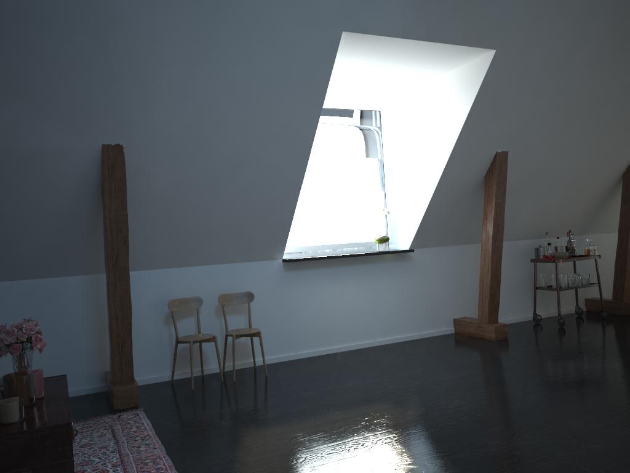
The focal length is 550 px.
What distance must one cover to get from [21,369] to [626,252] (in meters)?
6.30

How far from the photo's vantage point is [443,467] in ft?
8.62

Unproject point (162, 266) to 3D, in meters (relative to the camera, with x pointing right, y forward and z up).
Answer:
(-1.29, 4.64, -0.25)

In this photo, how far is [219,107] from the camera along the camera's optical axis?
12.8ft

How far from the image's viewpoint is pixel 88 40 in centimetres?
328

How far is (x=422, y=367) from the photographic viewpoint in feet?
15.0

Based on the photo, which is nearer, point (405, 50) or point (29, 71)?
point (29, 71)

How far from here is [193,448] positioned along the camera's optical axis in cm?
306

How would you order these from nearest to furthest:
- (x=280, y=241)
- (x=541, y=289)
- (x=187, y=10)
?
(x=187, y=10) < (x=280, y=241) < (x=541, y=289)

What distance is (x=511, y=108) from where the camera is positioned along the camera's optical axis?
499 centimetres

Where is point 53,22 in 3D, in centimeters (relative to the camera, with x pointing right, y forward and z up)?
(-151, 315, 124)

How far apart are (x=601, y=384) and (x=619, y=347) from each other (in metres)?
1.24

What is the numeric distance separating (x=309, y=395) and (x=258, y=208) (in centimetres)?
161

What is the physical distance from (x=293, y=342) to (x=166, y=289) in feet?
4.26

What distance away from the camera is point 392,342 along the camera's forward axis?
5631 millimetres

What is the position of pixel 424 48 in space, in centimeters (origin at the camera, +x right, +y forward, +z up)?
(87, 434, 150)

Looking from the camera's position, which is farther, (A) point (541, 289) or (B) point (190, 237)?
(A) point (541, 289)

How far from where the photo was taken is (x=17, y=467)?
203 cm

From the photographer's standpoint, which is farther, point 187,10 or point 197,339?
point 197,339

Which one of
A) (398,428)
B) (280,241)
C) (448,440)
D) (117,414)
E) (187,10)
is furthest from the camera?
(280,241)

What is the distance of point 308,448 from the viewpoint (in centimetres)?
296

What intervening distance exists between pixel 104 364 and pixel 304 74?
110 inches

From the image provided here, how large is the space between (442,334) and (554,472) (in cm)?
342
